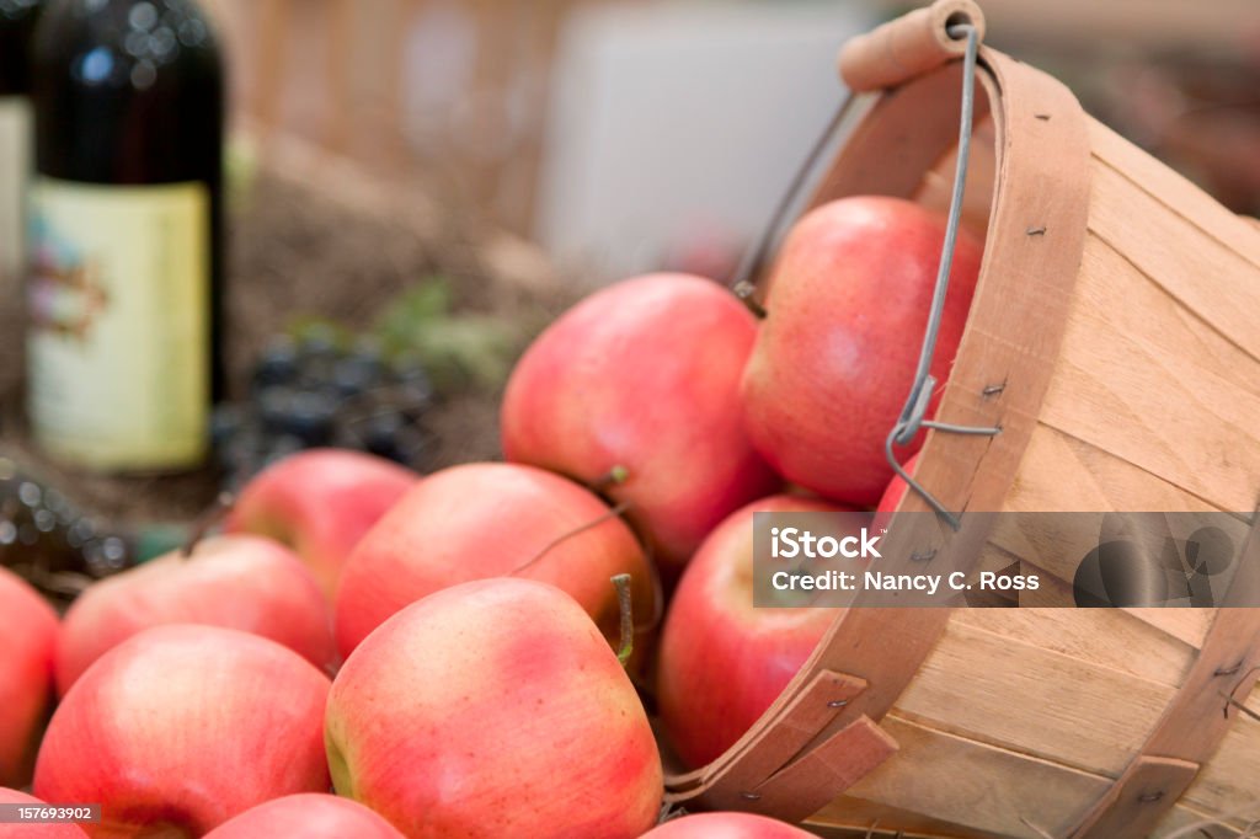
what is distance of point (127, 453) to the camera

30.4 inches from the camera.

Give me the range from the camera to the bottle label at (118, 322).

The bottle label at (118, 322) sits about 29.5 inches away.

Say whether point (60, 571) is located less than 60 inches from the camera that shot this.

Yes.

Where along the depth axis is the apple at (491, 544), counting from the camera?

Somewhere near 18.9 inches.

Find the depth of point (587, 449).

It's about 20.5 inches away.

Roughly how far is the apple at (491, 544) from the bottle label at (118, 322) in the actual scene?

Roughly 12.6 inches in a straight line.

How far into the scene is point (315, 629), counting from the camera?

Depth: 20.7 inches.

